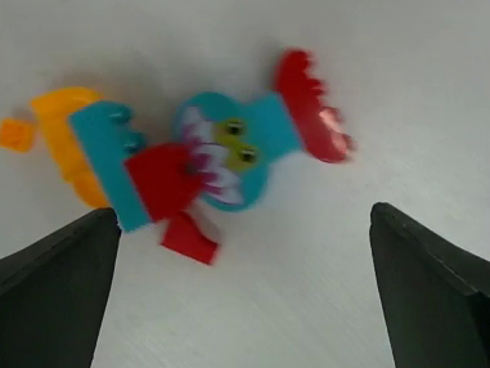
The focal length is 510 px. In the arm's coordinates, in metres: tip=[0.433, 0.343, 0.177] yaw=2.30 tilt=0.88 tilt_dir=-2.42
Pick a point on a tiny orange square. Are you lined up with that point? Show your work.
Tiny orange square: at (12, 133)
Spot straight below the gripper: (249, 190)
Offset right in the picture ≈ -0.132 m
Offset up in the picture ≈ 0.031 m
Picture right, in the arm's axes = (cos(yaw), sin(yaw)) = (cos(2.30), sin(2.30)) = (-0.666, 0.746)
Picture up, in the arm's axes = (-sin(yaw), cos(yaw)) = (-0.746, -0.666)
Move = offset right × picture right + offset up × picture up = -0.132 × (-0.666, 0.746) + 0.031 × (-0.746, -0.666) = (0.065, -0.119) m
Goal = tip + move = (0.433, 0.343) + (0.065, -0.119) = (0.498, 0.224) m
Length of the move = √(0.065² + (-0.119)²) = 0.136 m
Lined up (within 0.02 m)? 0.136 ≥ 0.02, so no
